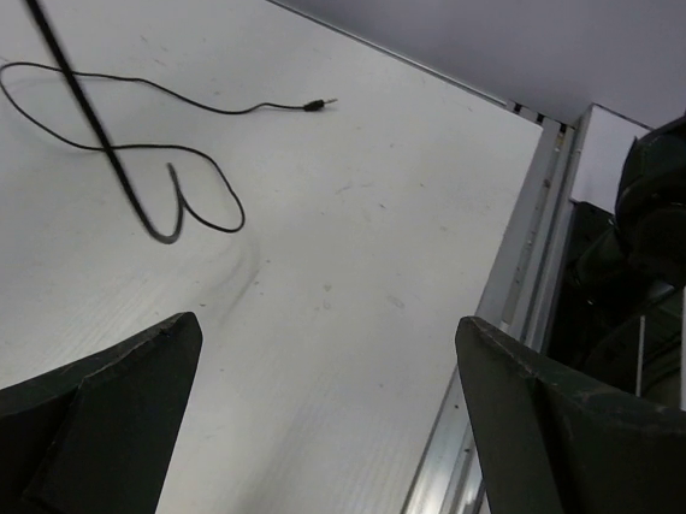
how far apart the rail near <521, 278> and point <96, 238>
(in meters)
0.34
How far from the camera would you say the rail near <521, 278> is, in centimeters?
41
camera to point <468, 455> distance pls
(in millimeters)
293
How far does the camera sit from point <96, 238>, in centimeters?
33
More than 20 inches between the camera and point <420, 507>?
No.
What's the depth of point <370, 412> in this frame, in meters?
0.30
